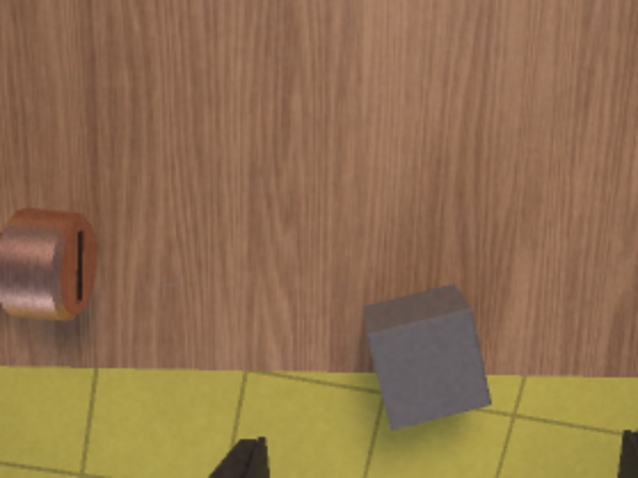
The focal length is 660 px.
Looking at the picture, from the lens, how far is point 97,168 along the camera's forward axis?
0.256 meters

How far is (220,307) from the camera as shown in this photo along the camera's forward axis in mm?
264

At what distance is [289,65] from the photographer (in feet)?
0.811

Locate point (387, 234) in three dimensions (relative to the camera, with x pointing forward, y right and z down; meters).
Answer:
(0.256, 0.027, -0.002)

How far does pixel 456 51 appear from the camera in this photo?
244 mm

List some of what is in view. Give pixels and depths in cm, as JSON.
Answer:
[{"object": "cube", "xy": [426, 355], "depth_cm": 22.5}, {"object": "bolt", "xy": [24, 264], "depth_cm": 22.4}]

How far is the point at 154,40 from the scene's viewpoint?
0.248 m

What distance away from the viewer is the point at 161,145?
0.833 feet

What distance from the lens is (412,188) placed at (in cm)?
25.3

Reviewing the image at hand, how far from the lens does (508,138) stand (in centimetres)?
24.8
